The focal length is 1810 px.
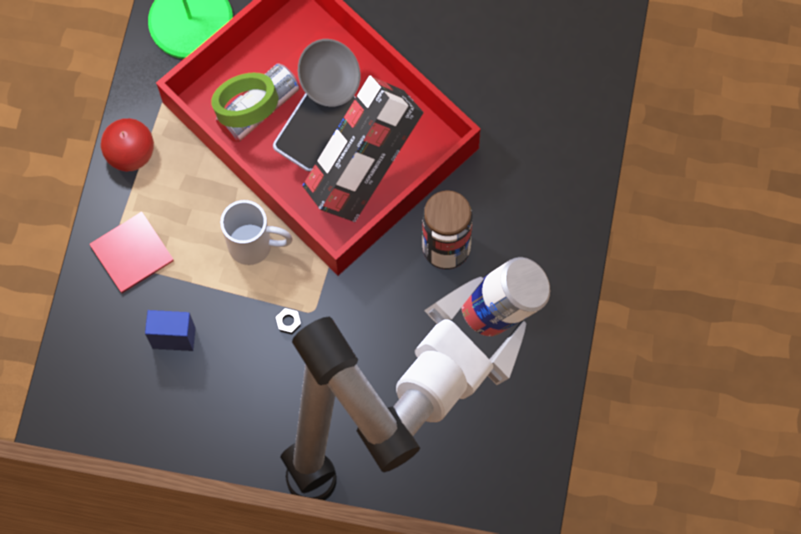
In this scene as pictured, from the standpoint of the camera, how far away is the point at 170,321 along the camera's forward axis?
262.4cm

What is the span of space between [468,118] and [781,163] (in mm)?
1229

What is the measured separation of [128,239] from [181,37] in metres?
0.34

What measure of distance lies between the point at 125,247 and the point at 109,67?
1.19 meters

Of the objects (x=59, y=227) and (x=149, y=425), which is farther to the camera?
(x=59, y=227)

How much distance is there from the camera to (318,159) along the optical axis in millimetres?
2702

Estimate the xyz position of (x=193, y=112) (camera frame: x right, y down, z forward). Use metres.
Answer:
(-0.314, -0.235, 2.736)

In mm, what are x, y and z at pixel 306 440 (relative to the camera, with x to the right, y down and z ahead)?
(-123, 228, 2364)

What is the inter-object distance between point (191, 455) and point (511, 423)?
1.540 ft

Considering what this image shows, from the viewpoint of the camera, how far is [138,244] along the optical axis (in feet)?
8.98

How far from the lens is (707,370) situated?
3599 mm

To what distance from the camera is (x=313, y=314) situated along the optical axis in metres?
2.71

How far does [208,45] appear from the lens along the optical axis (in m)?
2.77

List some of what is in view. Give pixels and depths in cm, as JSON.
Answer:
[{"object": "can", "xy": [506, 297], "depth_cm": 230.3}, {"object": "jar", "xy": [446, 229], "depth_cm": 258.4}]

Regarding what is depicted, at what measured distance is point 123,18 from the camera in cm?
387.8

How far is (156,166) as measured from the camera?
9.149 ft

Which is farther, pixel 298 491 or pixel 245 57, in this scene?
pixel 245 57
